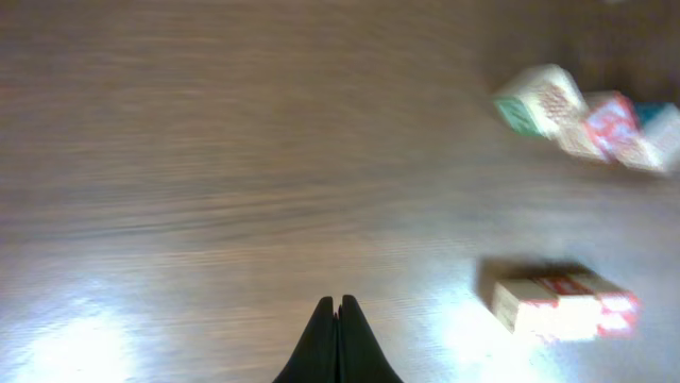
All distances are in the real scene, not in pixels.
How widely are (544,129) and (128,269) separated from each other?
0.281m

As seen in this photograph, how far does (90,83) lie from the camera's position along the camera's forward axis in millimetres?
200

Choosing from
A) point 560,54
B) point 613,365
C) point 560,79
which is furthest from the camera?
point 613,365

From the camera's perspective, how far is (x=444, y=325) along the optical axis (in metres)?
0.267

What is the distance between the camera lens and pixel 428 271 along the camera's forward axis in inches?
10.04

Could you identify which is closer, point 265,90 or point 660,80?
point 265,90

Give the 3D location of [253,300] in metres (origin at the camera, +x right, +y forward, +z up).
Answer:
(-0.062, 0.243, -0.076)

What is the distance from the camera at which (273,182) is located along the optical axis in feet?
0.742

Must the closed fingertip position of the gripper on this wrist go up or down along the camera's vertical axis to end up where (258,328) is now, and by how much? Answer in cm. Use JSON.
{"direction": "down", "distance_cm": 6.4}

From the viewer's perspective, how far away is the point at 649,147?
8.68 inches

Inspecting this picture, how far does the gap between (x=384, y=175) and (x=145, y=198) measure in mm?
155

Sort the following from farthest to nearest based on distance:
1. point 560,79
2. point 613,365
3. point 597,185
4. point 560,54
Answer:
point 613,365
point 597,185
point 560,54
point 560,79

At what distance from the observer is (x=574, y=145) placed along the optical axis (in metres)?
0.231

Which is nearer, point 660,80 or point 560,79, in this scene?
point 560,79

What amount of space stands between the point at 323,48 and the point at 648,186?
0.873 feet

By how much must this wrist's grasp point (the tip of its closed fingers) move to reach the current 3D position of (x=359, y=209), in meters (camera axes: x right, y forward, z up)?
(0.014, 0.142, 0.022)

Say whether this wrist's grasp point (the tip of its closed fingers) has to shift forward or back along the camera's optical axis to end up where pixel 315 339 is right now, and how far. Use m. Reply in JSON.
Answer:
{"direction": "back", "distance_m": 0.026}

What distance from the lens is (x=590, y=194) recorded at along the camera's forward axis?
10.14 inches

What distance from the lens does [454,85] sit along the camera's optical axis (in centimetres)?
22.7

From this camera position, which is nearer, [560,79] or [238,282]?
[560,79]

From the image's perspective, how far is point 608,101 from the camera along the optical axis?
211 millimetres

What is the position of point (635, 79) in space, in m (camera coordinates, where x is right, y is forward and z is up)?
(0.209, 0.242, 0.080)

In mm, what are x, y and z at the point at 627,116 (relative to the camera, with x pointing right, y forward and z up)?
(179, 213, 47)

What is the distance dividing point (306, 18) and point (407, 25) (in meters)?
0.063

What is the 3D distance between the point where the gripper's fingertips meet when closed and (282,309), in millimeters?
165

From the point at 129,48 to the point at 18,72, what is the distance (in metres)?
0.062

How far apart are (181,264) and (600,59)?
12.56 inches
